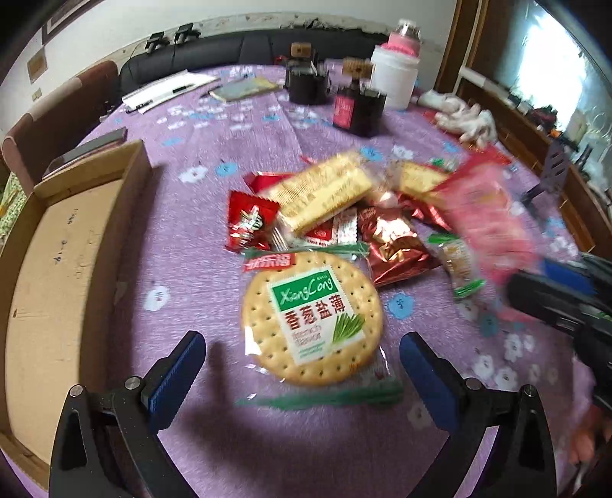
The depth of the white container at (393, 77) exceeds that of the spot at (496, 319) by 133 mm.
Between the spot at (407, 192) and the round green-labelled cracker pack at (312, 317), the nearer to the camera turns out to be the round green-labelled cracker pack at (312, 317).
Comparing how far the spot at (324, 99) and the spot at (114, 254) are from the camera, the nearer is the spot at (114, 254).
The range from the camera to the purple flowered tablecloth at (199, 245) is 154 mm.
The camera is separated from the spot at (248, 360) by 118 mm.
